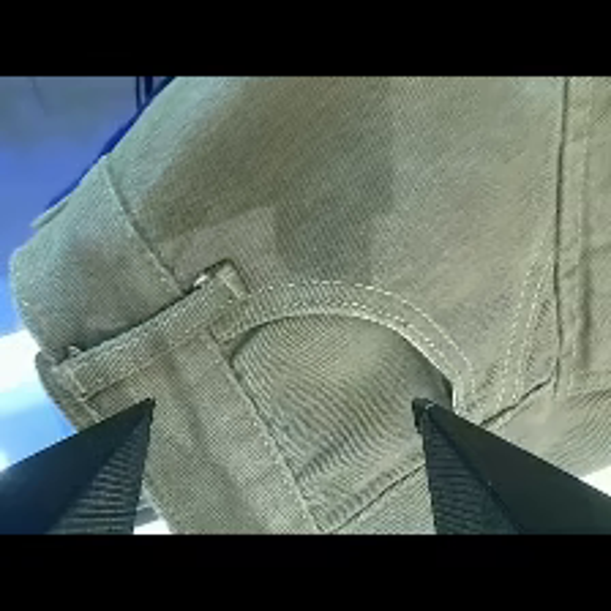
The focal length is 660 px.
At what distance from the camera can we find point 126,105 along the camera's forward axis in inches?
8.39

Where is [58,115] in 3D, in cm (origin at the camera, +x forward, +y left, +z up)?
(21.2, 7.3, 6.5)

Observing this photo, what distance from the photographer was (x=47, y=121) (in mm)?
212

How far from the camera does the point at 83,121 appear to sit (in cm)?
21.3

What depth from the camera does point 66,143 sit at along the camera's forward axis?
0.216 metres

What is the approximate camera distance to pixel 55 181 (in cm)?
22.1

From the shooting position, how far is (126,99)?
0.697 feet

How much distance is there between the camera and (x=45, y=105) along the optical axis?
21.0cm

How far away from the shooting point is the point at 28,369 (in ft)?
0.815

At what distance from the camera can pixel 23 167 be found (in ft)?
0.713
